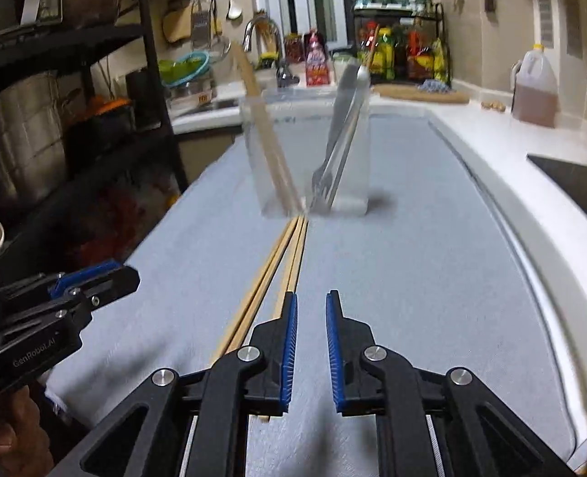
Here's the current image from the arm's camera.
estimated 3D distance, the point at 249,97 to the point at 447,101 (meters) ... 0.691
the point at 447,101 distance to camera (meters) ... 0.674
the point at 222,169 depth (meters) ... 0.535
measured distance the point at 453,37 to the point at 305,169 (meters) ... 1.032
